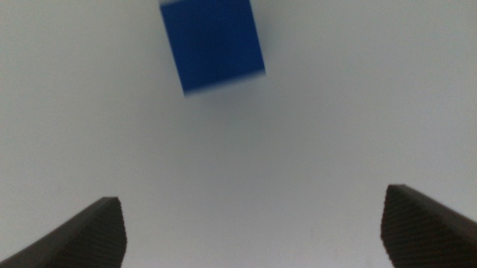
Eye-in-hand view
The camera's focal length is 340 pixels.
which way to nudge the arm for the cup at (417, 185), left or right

I'd need a view that shows the cup, and this one doesn't.

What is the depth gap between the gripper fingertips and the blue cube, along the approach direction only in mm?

94 mm

